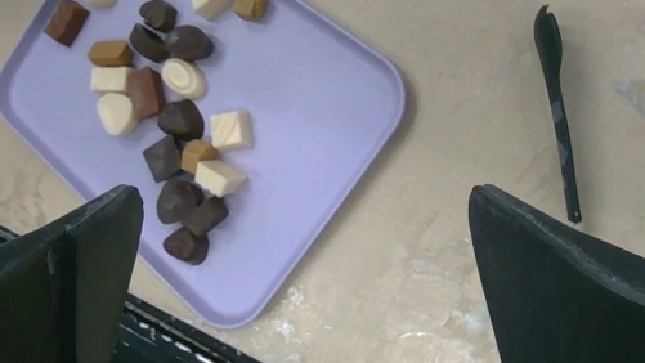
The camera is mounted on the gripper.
How far is the chocolate at column 180, row 120 laterally from where the fingertips are? Give it in cm. Roughly is fine. Just the number. Positive means right.

-9

How far is the tray at column 321, row 98 laterally from where the fingertips are? Give it in cm. Roughly is fine. Just the number. Use signs: + is right.

+1

